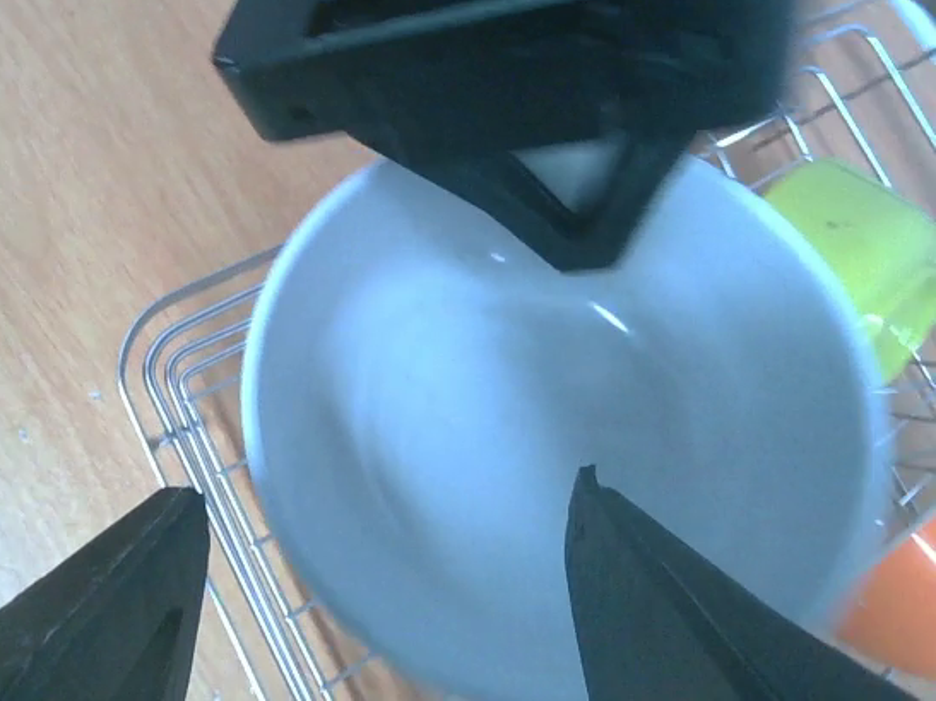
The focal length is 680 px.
Input: Is the rack at (185,346) neither right of the centre nor in the exact middle of the photo? Answer in JSON.
Output: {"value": "yes"}
Input: If air were blown at the rack at (185,346) from the photo's middle outward, which way would the rack at (185,346) be pushed, right or left? Answer in JSON.
Output: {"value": "left"}
